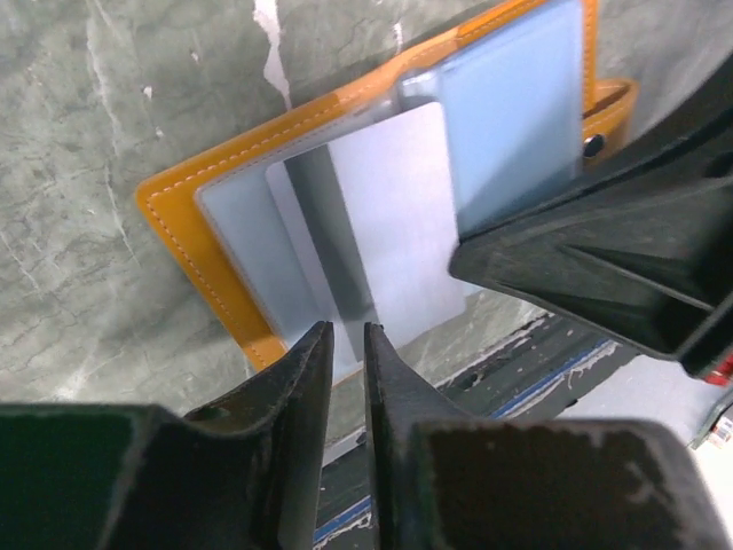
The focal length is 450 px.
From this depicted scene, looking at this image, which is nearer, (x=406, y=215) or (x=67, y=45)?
(x=67, y=45)

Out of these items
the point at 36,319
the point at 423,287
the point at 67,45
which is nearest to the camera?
the point at 67,45

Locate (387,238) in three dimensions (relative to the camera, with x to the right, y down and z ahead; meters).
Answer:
(0.007, -0.013, 0.145)

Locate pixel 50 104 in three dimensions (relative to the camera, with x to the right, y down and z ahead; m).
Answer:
(-0.066, -0.036, 0.093)

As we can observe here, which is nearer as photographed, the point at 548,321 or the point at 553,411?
the point at 548,321

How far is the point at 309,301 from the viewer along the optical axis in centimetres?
14.5

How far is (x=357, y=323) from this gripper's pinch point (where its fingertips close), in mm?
10

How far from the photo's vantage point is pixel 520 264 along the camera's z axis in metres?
0.150

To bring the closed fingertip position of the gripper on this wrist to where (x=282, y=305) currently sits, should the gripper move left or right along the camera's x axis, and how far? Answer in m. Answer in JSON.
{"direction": "left", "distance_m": 0.027}

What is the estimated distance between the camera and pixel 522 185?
160 mm

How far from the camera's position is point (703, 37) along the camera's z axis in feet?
0.645

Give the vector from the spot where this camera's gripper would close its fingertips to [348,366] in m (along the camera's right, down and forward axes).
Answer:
(-0.008, 0.014, 0.020)

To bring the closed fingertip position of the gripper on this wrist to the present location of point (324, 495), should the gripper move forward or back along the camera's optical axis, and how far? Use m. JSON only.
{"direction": "forward", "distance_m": 0.074}

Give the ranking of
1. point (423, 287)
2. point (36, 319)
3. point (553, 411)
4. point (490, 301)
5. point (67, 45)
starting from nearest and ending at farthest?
1. point (67, 45)
2. point (36, 319)
3. point (423, 287)
4. point (490, 301)
5. point (553, 411)

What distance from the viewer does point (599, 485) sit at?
0.031m

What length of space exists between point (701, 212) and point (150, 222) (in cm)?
15.3

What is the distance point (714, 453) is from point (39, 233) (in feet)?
3.098

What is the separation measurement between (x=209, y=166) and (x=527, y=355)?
21.3cm

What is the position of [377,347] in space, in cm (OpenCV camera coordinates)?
(0.3, 1.8, 11.5)

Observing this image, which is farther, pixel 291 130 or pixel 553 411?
pixel 553 411

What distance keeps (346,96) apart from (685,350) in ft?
0.437

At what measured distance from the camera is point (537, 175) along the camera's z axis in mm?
161

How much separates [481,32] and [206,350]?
0.129 metres

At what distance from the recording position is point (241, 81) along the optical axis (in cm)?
11.0

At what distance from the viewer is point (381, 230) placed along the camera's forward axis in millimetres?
142

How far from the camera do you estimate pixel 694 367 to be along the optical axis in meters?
0.145

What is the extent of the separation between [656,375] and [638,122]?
0.301 metres
